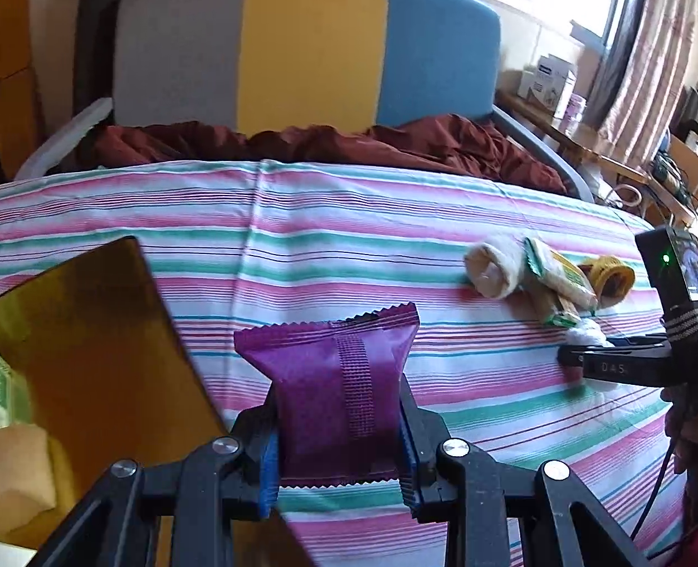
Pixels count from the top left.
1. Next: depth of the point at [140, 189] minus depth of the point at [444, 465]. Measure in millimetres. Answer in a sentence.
The range offset of the point at [140, 189] beyond the point at [444, 465] is 271 mm.
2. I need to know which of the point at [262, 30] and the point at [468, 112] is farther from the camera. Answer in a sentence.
As for the point at [262, 30] and the point at [468, 112], the farther away is the point at [468, 112].
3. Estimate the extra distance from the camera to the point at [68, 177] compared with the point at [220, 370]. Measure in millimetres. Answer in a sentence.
From the camera, the point at [68, 177] is more distant than the point at [220, 370] by 142 mm.
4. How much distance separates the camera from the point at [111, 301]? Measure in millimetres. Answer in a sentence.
The image puts the point at [111, 301] at a depth of 185 mm.
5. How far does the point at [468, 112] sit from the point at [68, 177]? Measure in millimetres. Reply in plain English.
Straight-line distance, the point at [68, 177] to the point at [468, 112]: 1000 mm.
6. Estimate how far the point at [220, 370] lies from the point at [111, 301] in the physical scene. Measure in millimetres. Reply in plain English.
Straight-line distance, the point at [111, 301] to the point at [220, 370]: 89 mm.
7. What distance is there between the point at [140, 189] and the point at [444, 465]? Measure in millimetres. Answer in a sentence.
The distance separating the point at [140, 189] and the point at [444, 465] is roughly 414 mm.
